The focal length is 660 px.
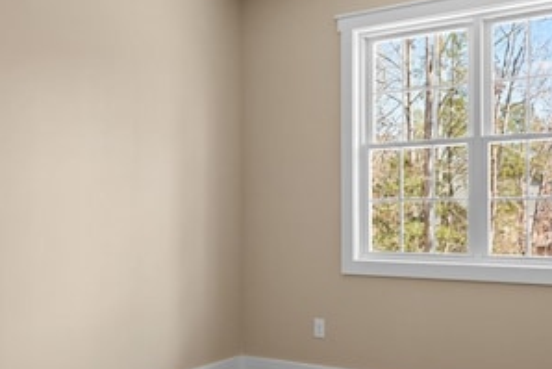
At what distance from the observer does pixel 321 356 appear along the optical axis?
14.2 feet

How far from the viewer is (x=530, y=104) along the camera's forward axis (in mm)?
3728

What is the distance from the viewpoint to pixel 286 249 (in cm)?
456

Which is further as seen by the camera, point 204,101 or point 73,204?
point 204,101

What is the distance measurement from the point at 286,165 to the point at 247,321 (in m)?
1.15

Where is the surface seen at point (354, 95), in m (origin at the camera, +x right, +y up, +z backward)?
(0.52, 0.58, -4.31)

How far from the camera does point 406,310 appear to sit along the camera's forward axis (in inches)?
158

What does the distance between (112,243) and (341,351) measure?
1620 millimetres

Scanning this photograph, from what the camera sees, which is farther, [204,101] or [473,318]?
[204,101]

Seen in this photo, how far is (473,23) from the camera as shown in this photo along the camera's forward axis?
3908 millimetres

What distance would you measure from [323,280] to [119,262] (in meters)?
1.34

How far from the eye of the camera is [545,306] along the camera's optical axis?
3517 millimetres

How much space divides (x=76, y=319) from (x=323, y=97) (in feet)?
6.83

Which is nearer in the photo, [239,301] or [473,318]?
[473,318]

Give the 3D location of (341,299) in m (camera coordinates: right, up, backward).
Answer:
(0.44, -0.76, -4.29)

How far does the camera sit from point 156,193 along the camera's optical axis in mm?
4124

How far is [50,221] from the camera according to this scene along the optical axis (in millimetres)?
3485

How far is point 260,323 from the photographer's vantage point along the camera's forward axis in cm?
464

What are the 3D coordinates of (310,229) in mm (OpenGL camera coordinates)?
(238, -305, -4449)

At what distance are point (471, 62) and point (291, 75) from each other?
1253 mm

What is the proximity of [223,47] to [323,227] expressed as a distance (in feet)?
4.72
